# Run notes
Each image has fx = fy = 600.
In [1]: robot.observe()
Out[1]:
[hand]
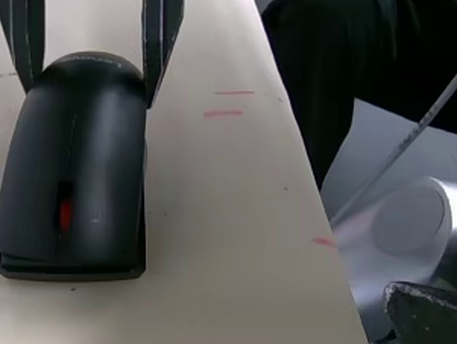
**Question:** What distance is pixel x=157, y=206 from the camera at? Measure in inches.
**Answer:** ~10.2 inches.

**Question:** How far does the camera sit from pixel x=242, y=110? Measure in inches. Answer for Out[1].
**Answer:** ~12.5 inches.

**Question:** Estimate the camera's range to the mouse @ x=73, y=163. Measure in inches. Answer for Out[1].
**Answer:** ~8.6 inches.

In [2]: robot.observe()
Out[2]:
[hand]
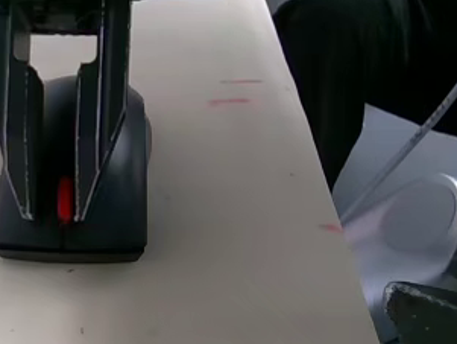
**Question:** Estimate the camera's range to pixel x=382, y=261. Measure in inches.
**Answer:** ~17.9 inches.

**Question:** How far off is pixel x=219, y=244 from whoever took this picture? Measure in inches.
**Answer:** ~9.1 inches.

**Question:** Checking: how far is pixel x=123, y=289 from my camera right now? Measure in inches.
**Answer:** ~8.3 inches.

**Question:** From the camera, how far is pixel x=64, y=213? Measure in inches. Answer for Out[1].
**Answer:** ~8.2 inches.

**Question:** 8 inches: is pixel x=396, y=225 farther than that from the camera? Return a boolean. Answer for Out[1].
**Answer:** True

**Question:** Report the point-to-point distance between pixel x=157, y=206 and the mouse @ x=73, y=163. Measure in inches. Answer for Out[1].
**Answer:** ~2.0 inches.

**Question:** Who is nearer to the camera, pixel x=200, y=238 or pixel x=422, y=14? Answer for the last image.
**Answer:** Pixel x=200, y=238.

